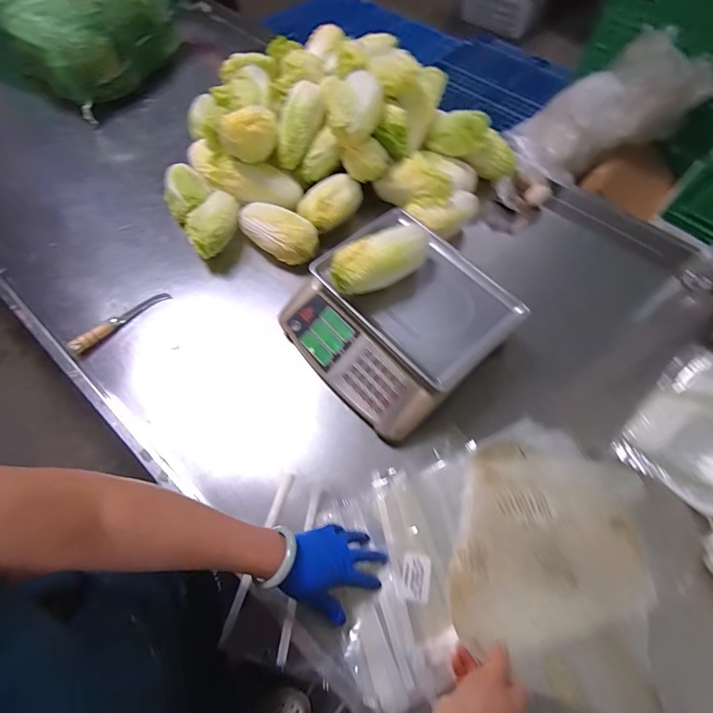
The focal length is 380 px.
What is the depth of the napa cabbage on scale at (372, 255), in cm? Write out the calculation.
Opposite edges: (330, 277), (428, 242)
True size across the line of sight ≈ 17.1 cm
Size in pixels = √((428 − 330)² + (277 − 242)²) = 104 px
Distance = focal length × true size / size in pixels = 380 × 17.1 / 104 = 62.5 cm
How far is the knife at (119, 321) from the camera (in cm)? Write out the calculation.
Opposite edges: (70, 352), (165, 292)
True size across the line of sight ≈ 21.4 cm
Size in pixels = √((165 − 70)² + (352 − 292)²) = 112 px
Distance = focal length × true size / size in pixels = 380 × 21.4 / 112 = 72.6 cm
